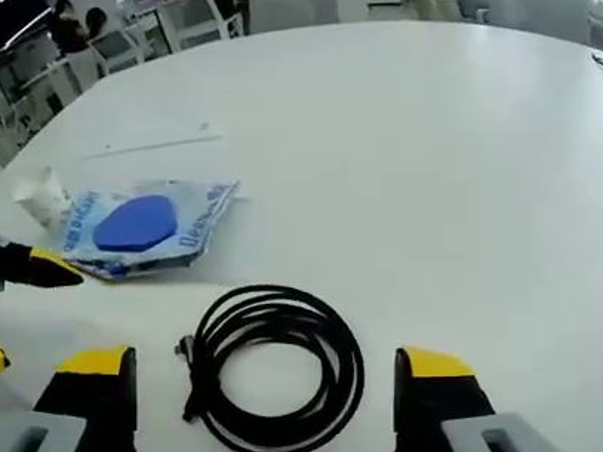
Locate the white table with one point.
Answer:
(462,145)

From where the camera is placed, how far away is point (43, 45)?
10.189 ft

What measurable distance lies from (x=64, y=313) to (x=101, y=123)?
19.79 inches

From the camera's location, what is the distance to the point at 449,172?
0.30 m

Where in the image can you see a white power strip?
(156, 140)

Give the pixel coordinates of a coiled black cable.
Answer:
(274, 368)

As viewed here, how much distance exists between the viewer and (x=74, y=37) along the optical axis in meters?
2.26

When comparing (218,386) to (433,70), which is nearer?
(218,386)

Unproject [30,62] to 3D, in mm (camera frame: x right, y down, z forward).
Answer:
(-4206, -2587, 3047)

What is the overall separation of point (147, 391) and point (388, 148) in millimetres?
332

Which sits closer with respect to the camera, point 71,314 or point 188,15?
point 71,314

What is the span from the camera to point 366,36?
0.66 metres

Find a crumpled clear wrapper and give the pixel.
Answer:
(43, 191)

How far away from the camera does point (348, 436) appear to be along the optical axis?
0.16m

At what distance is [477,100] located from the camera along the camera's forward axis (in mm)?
393

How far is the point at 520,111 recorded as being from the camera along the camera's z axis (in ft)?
1.18

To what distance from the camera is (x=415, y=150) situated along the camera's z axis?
330 millimetres

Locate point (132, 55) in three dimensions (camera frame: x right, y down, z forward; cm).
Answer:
(-154.4, -160.9, 231.9)

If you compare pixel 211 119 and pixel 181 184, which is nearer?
pixel 181 184

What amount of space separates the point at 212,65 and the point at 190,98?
0.638 ft

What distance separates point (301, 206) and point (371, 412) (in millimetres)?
191
